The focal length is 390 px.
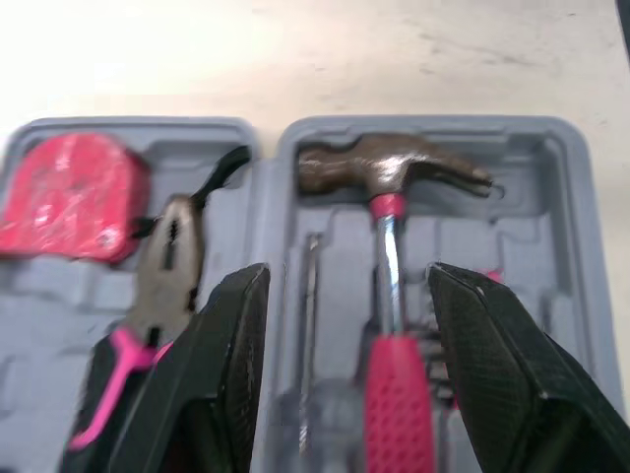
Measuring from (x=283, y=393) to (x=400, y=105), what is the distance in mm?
135

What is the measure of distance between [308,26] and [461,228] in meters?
0.135

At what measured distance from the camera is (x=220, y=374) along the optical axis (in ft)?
0.201

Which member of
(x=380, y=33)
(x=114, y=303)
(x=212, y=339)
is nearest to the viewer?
(x=212, y=339)

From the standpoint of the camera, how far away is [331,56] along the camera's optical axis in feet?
0.637

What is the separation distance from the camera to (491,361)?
2.73 inches

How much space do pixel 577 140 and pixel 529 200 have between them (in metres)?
0.027

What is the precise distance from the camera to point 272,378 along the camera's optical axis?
0.135 metres

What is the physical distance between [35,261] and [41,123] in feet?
0.215

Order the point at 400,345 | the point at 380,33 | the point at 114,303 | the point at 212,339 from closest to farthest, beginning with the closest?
the point at 212,339 < the point at 400,345 < the point at 114,303 < the point at 380,33

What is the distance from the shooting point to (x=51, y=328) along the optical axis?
0.160 metres

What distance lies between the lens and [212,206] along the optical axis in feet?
0.520

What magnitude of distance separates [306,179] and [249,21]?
110mm

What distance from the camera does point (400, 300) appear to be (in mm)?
141

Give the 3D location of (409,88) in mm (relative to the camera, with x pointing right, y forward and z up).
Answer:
(45, 184, 71)

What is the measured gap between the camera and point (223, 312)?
75 mm

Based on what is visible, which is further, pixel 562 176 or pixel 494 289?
pixel 562 176

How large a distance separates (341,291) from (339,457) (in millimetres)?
57

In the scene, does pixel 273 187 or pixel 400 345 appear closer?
pixel 400 345

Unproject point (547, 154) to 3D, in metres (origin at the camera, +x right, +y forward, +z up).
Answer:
(0.089, 0.148, 0.032)

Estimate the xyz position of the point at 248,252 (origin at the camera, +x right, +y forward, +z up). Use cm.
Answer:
(-2.6, 14.8, -0.6)

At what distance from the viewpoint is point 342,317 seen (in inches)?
5.53
